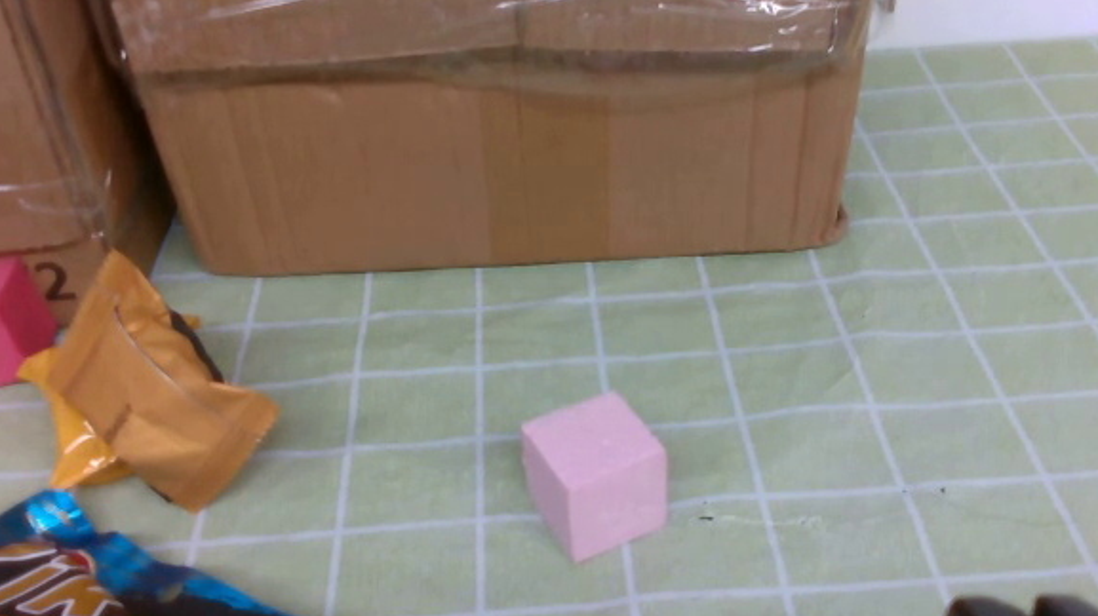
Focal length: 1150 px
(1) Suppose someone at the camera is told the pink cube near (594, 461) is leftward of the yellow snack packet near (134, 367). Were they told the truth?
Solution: no
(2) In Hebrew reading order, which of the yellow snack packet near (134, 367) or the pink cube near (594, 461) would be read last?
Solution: the yellow snack packet
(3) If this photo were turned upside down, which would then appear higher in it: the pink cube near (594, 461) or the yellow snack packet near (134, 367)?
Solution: the pink cube
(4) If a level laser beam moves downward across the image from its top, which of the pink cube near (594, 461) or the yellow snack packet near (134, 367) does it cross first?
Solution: the yellow snack packet
